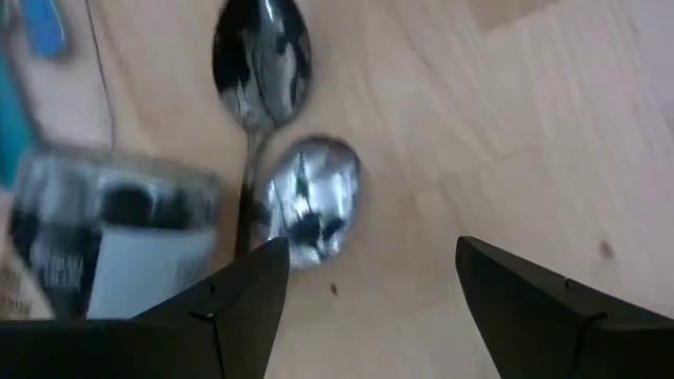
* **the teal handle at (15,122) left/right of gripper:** left
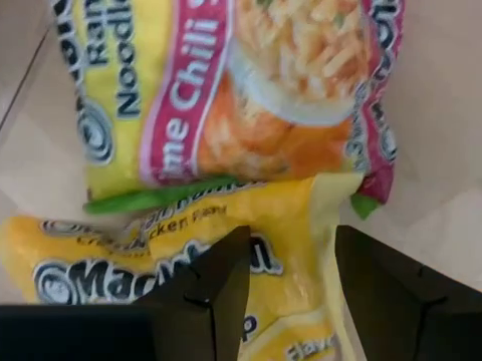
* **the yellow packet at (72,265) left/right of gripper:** left
